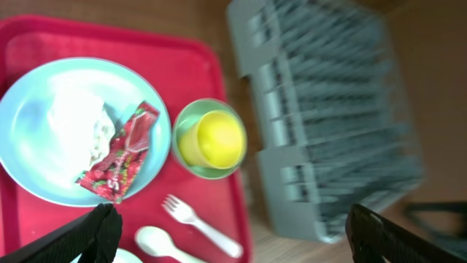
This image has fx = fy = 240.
(1) Sideways distance, fingertips to the pale blue plate at pixel (30, 154)?
1. 22.8 centimeters to the right 2. 22.8 centimeters to the left
Solution: 2. 22.8 centimeters to the left
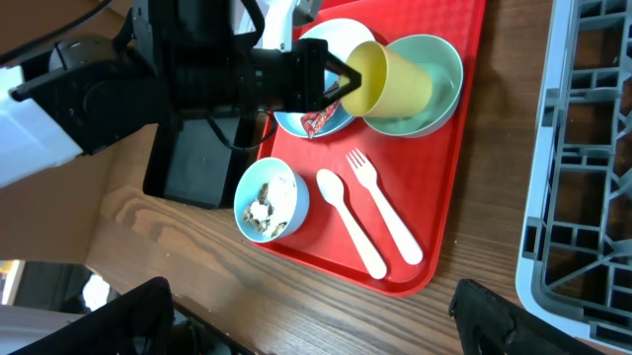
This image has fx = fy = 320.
(2) Sideways distance, fingertips to the pale blue bowl at pixel (269, 167)?
1. 6.8 centimeters to the right 2. 6.8 centimeters to the left
Solution: 2. 6.8 centimeters to the left
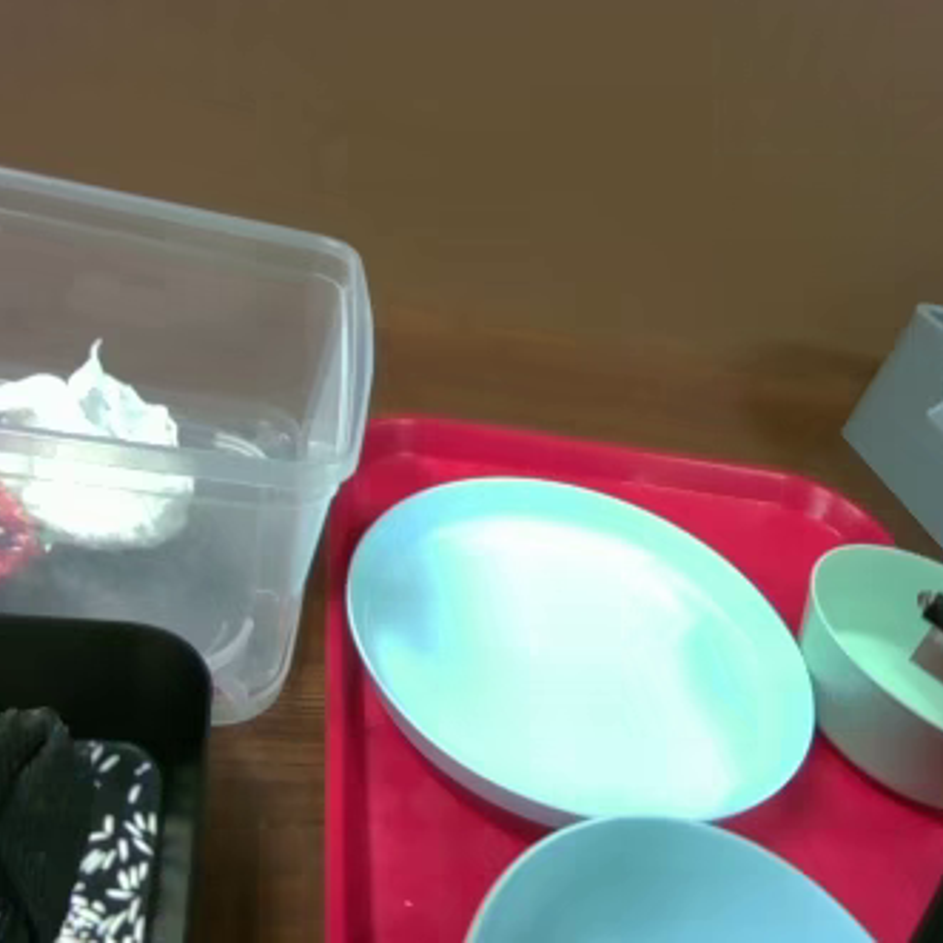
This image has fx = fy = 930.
(3) Sideways distance, fingertips to the plate at pixel (582, 659)?
1. 2.0 centimeters to the right 2. 2.0 centimeters to the left
Solution: 1. 2.0 centimeters to the right
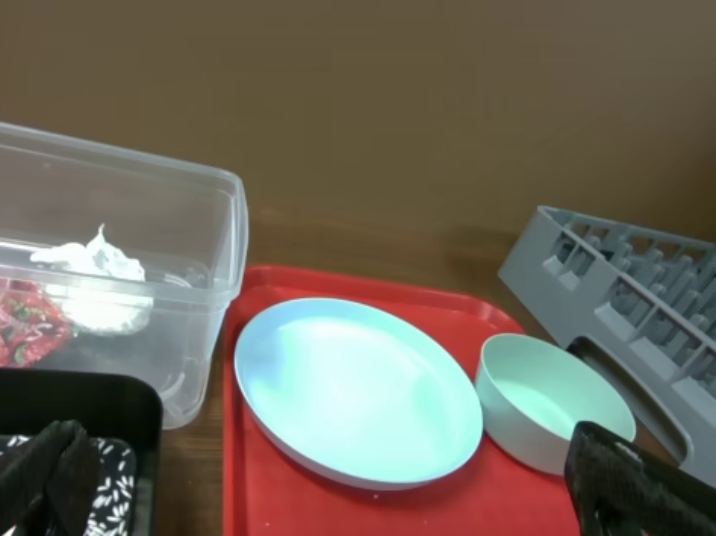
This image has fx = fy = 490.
(4) Sideways distance, fingertips to the plate at pixel (359, 394)?
1. 2.0 centimeters to the left 2. 2.0 centimeters to the right
Solution: 2. 2.0 centimeters to the right
